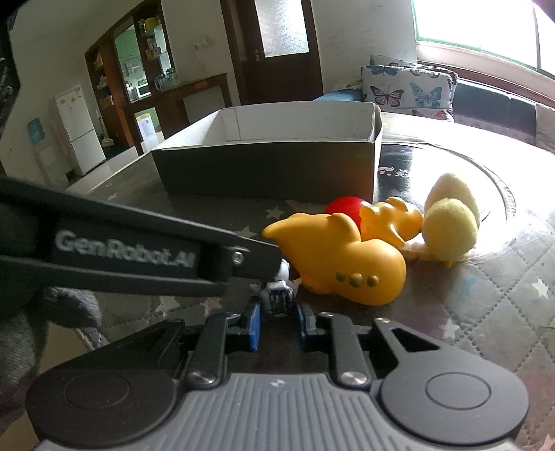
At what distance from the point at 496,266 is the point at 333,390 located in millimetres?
213

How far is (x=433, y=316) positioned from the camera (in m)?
0.149

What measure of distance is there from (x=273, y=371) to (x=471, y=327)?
0.139 meters

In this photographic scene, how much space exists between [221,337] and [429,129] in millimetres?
563

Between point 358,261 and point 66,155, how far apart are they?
460.6 centimetres

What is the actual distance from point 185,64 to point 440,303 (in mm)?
3020

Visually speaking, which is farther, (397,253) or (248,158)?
(248,158)

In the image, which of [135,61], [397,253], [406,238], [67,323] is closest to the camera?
[67,323]

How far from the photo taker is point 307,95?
2.098 metres

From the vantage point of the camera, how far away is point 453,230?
151 millimetres

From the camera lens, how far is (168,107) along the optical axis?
2435mm

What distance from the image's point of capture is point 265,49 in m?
2.057

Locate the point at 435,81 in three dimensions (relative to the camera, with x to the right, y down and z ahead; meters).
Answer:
(0.979, -0.977, 1.136)

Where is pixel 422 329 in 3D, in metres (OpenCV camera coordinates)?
(0.097, 0.059, 0.145)

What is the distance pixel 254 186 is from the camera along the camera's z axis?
0.931 feet

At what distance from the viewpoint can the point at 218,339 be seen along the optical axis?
74 mm

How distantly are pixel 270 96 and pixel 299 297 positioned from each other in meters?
2.554

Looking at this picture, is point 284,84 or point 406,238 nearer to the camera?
point 406,238

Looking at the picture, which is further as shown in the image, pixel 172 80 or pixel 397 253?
pixel 172 80

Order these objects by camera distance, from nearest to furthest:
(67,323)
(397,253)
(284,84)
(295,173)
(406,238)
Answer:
(67,323), (397,253), (406,238), (295,173), (284,84)

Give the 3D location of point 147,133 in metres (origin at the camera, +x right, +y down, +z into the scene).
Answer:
(-2.104, -1.745, 3.583)

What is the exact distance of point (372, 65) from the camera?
1.388 meters

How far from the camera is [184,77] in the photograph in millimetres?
2286
